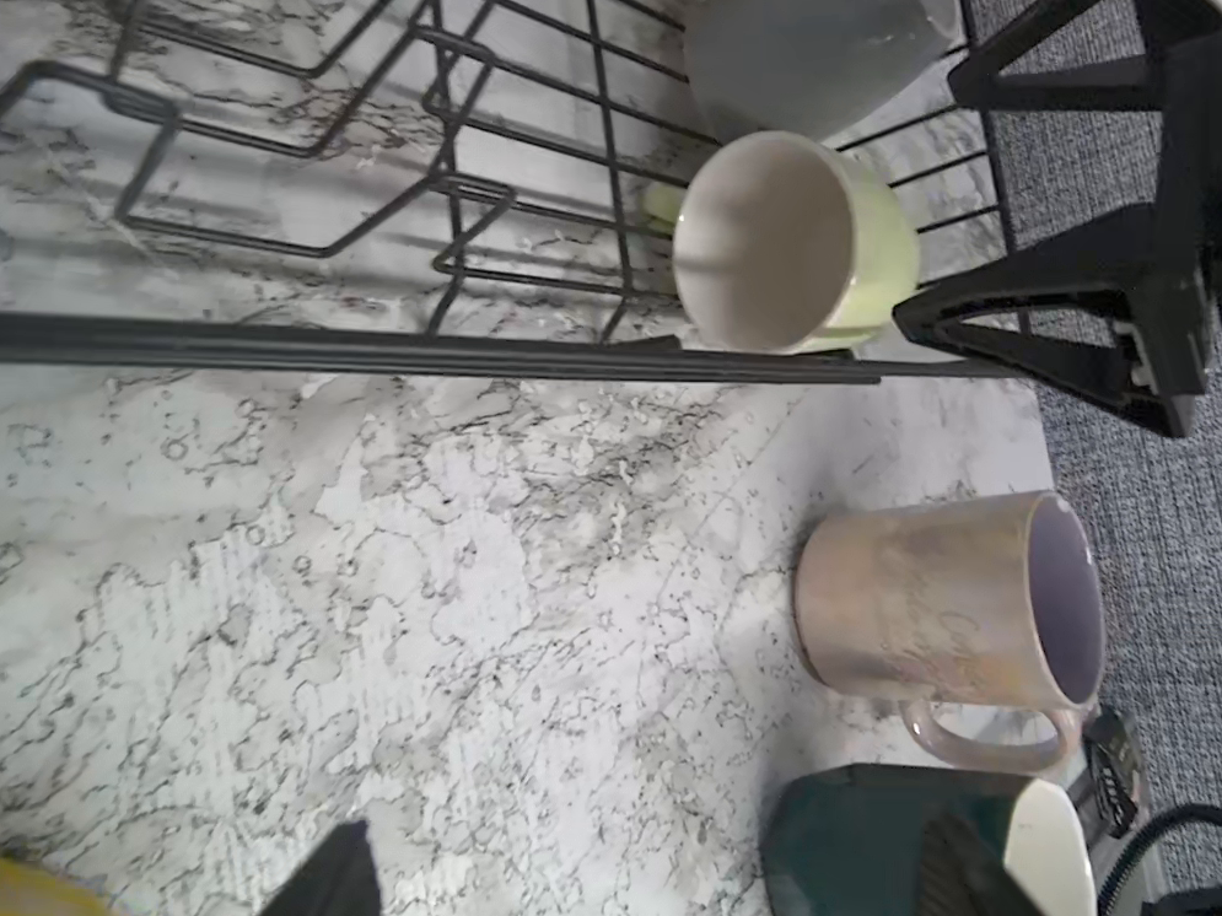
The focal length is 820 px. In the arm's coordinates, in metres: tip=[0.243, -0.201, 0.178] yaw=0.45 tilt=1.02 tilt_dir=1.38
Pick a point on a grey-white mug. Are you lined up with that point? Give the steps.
Grey-white mug: at (830, 27)
Spot straight below the gripper: (158, 759)
Offset right in the picture ≈ 0.183 m
Offset up in the picture ≈ 0.252 m
Picture right, in the arm's axes = (cos(yaw), sin(yaw)) = (cos(0.45), sin(0.45)) = (0.900, 0.435)
Picture up, in the arm's axes = (-sin(yaw), cos(yaw)) = (-0.435, 0.900)
Move = offset right × picture right + offset up × picture up = 0.183 × (0.900, 0.435) + 0.252 × (-0.435, 0.900) = (0.055, 0.306) m
New position = tip + move = (0.243, -0.201) + (0.055, 0.306) = (0.298, 0.105) m
Length of the move = √(0.055² + 0.306²) = 0.311 m
Lined up (within 0.02 m)? 0.311 ≥ 0.02, so no
